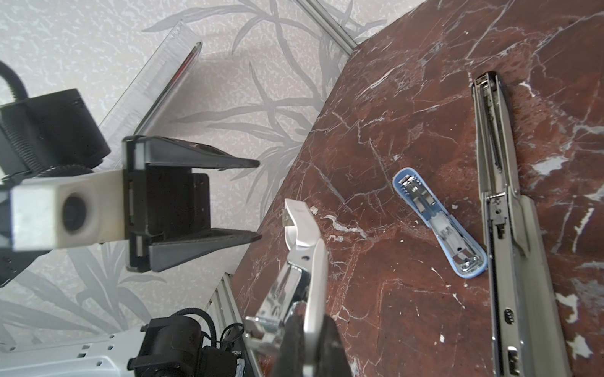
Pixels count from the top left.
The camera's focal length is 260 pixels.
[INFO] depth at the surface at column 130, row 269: 20.6 centimetres.
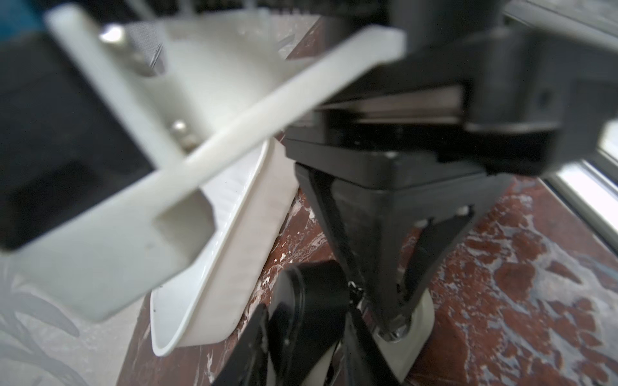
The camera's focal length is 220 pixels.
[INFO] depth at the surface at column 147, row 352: 39.0 centimetres.
